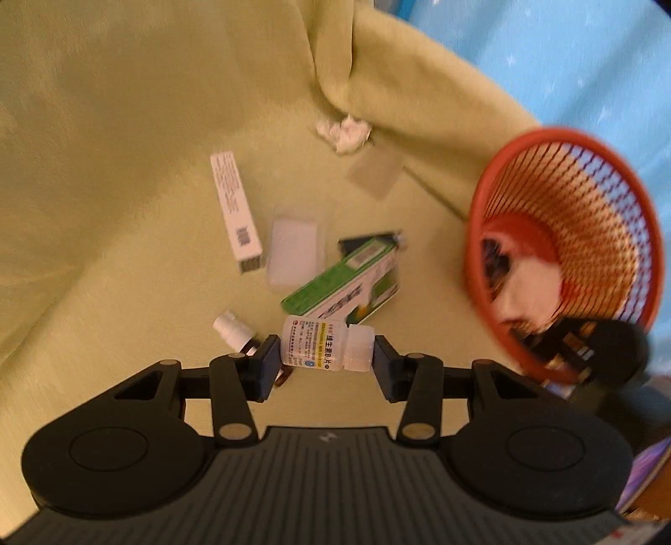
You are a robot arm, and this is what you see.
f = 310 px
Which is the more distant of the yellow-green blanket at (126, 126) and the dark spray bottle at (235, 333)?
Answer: dark spray bottle
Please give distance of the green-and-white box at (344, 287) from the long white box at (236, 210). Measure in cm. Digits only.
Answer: 13.0
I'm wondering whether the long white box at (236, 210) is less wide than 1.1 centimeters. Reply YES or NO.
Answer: NO.
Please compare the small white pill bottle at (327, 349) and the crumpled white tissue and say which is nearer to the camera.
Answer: small white pill bottle
